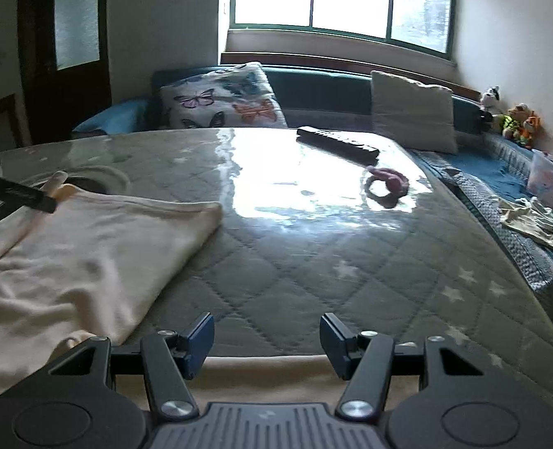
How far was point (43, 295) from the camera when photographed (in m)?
0.20

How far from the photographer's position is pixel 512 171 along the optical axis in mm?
1476

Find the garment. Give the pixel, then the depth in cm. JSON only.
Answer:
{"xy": [80, 256], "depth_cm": 24.3}

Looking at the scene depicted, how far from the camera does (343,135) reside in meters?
0.58

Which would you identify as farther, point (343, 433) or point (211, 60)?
point (211, 60)

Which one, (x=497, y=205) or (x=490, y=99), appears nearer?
(x=497, y=205)

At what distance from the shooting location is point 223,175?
40.9 centimetres

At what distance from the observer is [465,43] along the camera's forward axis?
202.1cm

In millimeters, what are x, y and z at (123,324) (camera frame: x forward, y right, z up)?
(187, -107, -68)

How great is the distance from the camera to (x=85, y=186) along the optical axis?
382 millimetres

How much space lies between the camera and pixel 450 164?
4.949 feet

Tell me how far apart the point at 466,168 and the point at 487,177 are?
0.445ft

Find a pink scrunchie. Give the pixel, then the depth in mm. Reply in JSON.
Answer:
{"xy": [389, 181], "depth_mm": 383}

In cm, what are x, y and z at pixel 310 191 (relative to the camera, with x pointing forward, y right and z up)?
(38.2, 4.3, 4.2)

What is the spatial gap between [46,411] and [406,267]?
0.28m

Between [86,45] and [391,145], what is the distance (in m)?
2.60

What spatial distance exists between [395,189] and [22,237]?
1.536ft

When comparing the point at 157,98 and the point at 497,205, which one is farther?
the point at 157,98

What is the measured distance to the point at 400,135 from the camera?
1.71 metres

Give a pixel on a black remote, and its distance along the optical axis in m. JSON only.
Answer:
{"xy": [339, 141], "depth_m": 0.520}
